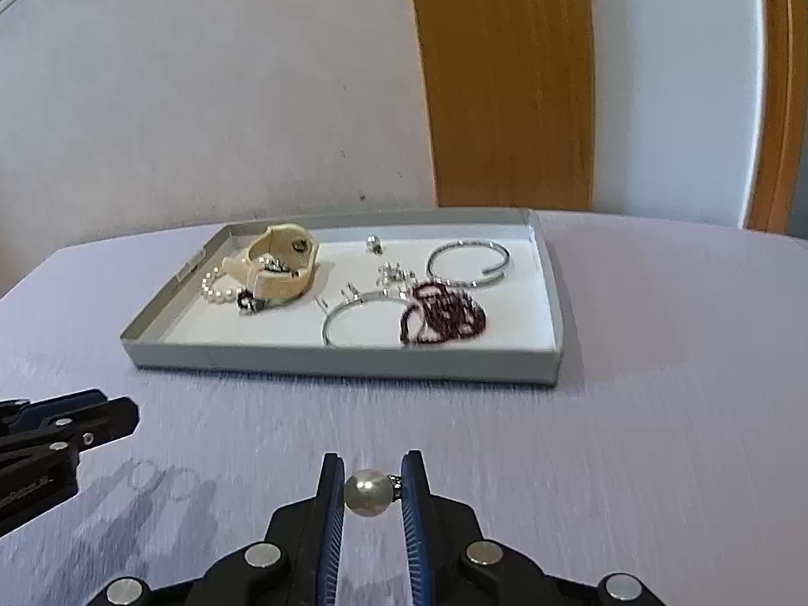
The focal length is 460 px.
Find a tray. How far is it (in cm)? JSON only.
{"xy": [345, 368], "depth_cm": 26.4}
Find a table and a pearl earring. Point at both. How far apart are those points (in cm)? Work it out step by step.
Table: pixel (707, 427), depth ≈ 20.0 cm
Pearl earring: pixel (369, 491), depth ≈ 11.9 cm
Offset in the image plane ≈ 18.7 cm
Depth offset = 20.0 − 11.9 = 8.1 cm
Total distance = √(offset in the image plane² + depth offset²) = √(18.7² + 8.1²) = 20.4 cm
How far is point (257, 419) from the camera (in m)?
0.259
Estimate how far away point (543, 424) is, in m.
0.225
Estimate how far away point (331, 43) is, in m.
0.375
